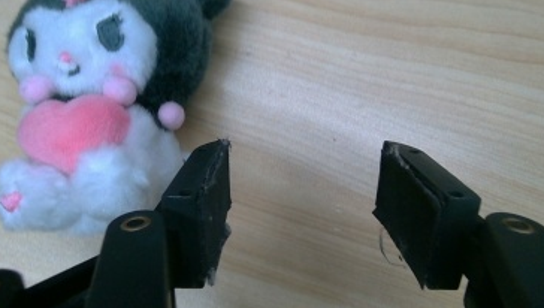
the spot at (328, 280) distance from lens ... 13.8 cm
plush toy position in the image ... (96, 102)
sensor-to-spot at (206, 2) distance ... 13.6 cm
